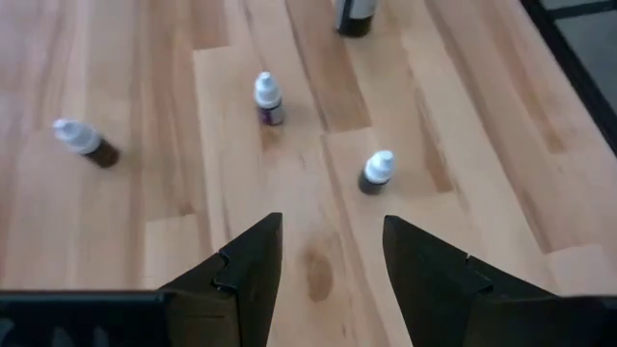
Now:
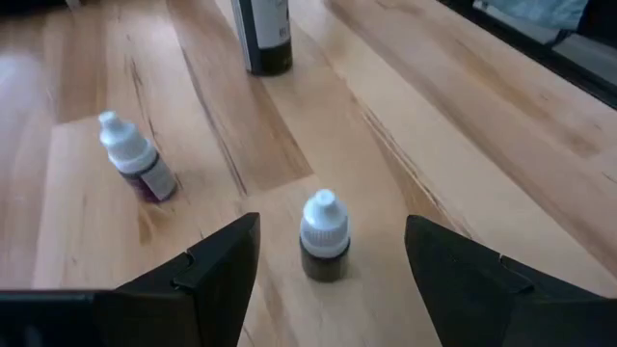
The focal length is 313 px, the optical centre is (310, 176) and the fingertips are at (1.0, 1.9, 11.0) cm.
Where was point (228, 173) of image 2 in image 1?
[317, 113]
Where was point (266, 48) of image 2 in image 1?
[356, 19]
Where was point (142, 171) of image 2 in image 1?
[271, 108]
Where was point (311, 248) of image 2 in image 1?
[369, 177]
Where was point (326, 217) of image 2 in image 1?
[384, 164]
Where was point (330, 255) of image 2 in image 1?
[379, 182]
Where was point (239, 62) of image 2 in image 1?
[328, 18]
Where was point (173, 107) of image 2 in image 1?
[277, 49]
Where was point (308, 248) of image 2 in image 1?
[366, 176]
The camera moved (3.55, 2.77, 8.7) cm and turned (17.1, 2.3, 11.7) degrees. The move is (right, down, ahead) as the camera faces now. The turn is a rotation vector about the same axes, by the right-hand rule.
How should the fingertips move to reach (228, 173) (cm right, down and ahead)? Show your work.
Match in image 1: (317, 113)
Lens distortion: small
Corrected for the turn = (317, 113) rotated by (-17.1, -2.3, -11.7) degrees = (301, 208)
Parallax in x = 301 - 228 = 73 px
Pixels from centre = 301 - 310 = -9 px
Depth = (focal length * move right - pixels from centre * move ahead) / parallax = (313 * 3.55 - (-9) * 8.7) / 73 = (1111.15 - (-78.3)) / 73 = 1189.45 / 73 = 16.3 cm
Right of the camera = (x - centre x) * depth / focal length = (228 - 310) * 16.3 / 313 = -4.3 cm
Down from the camera = (y - centre y) * depth / focal length = (173 - 176) * 16.3 / 313 = -0.2 cm
From the fingertips = (right, down, depth) - fingertips = (-4.3, -0.2, 16.3) - (1.0, 1.9, 11.0) = (-5.3, -2.1, 5.3) cm
Would the fingertips close on that exact spot? no
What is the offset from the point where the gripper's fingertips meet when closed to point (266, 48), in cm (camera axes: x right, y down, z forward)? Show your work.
Match in image 1: (356, 19)
Lens distortion: small
Corrected for the turn = (356, 19) rotated by (-17.1, -2.3, -11.7) degrees = (319, 119)
Parallax in y = 119 - 48 = 71 px
Pixels from centre = 119 - 176 = -57 px
Depth = (focal length * move down - pixels from centre * move ahead) / parallax = (313 * 2.77 - (-57) * 8.7) / 71 = (867.01 - (-495.9)) / 71 = 1362.91 / 71 = 19.2 cm
Right of the camera = (x - centre x) * depth / focal length = (266 - 310) * 19.2 / 313 = -2.7 cm
Down from the camera = (y - centre y) * depth / focal length = (48 - 176) * 19.2 / 313 = -7.9 cm
From the fingertips = (right, down, depth) - fingertips = (-2.7, -7.9, 19.2) - (1.0, 1.9, 11.0) = (-3.7, -9.8, 8.2) cm
Would the fingertips close on that exact spot? no
